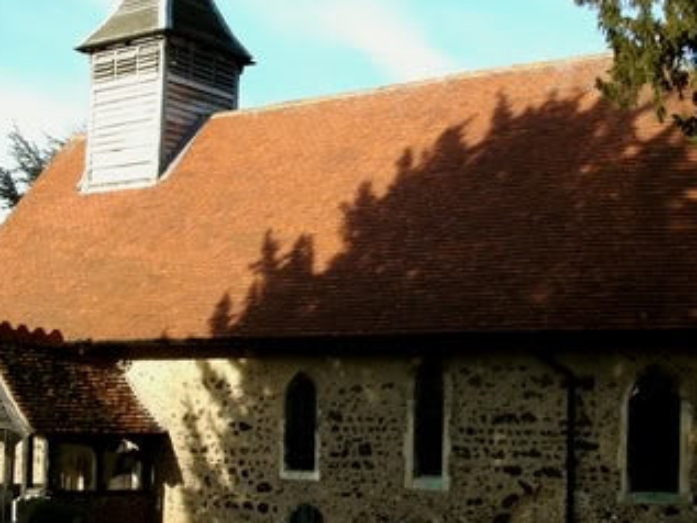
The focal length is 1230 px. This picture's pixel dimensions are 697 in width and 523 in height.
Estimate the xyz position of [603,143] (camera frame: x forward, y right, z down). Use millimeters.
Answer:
(18443, 3855, -1778)

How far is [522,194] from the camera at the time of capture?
60.0 feet

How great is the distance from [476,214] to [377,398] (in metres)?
3.19

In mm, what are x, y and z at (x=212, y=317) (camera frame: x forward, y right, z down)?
(19045, -2112, 869)

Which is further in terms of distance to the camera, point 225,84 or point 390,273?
point 225,84

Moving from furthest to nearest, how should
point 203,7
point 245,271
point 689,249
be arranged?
point 203,7 → point 245,271 → point 689,249

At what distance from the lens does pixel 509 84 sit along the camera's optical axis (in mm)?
20977

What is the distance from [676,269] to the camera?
15860 millimetres

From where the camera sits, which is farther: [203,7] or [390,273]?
[203,7]

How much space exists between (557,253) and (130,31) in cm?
1181

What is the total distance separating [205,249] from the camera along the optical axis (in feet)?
68.5

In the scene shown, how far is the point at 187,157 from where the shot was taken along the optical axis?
79.6 feet

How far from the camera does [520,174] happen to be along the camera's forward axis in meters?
18.7

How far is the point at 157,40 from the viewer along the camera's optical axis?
24.8 metres

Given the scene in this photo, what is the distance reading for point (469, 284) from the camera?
17.0 m

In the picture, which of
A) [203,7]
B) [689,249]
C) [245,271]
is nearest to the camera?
[689,249]

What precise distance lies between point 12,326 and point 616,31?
12.3 m

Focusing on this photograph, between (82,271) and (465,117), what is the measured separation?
740 centimetres

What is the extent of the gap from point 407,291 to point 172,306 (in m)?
4.39

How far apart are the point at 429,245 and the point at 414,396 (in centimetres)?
240

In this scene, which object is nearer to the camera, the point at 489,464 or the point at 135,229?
the point at 489,464

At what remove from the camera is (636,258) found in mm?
16212

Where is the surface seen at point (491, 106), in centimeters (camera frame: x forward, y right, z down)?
(2067, 242, -262)
